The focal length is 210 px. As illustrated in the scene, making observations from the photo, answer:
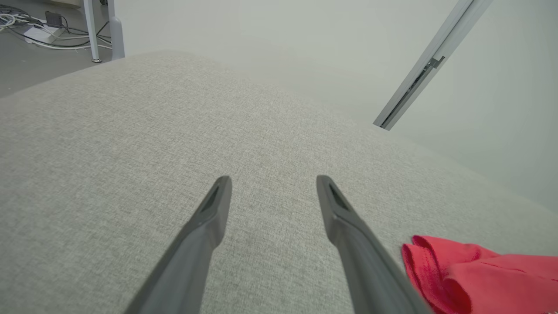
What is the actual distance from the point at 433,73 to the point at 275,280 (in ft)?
2.442

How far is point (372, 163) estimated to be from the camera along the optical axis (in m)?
0.273

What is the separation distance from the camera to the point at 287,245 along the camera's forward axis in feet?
0.516

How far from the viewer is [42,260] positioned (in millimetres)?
111

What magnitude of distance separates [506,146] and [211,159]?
961 mm

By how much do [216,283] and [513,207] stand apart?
0.473 m

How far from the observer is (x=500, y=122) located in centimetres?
64.2

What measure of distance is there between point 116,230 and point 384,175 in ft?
0.871

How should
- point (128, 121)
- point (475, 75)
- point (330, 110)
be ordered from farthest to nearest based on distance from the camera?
1. point (475, 75)
2. point (330, 110)
3. point (128, 121)

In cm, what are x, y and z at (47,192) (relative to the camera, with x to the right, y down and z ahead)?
(-15.5, 1.7, 13.5)

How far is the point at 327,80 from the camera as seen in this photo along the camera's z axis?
69.0cm

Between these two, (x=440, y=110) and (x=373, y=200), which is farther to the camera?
(x=440, y=110)

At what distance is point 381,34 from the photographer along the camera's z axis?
1.918ft

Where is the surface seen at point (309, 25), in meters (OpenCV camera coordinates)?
(0.088, -0.409, 0.612)

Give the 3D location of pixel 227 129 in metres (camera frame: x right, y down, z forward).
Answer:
(-0.056, -0.040, 0.232)

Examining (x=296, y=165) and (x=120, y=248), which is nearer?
(x=120, y=248)

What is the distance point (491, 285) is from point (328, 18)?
671 millimetres

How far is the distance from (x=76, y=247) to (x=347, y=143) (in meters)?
0.285

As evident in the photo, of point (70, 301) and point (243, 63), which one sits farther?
point (243, 63)

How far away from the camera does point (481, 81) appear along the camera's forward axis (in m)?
0.593

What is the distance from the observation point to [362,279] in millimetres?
62

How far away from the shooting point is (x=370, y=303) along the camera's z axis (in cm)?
5.7

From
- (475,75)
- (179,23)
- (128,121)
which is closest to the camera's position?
(128,121)
